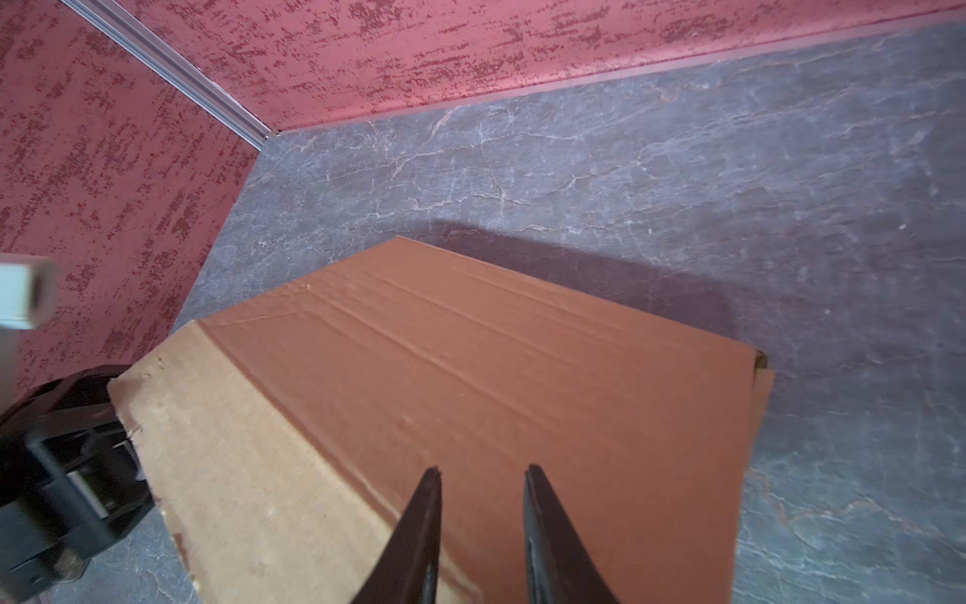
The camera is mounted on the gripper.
How far must the fingertips go to be at the paper box at pixel (471, 355)? Answer in cm. Digits only.
8.4
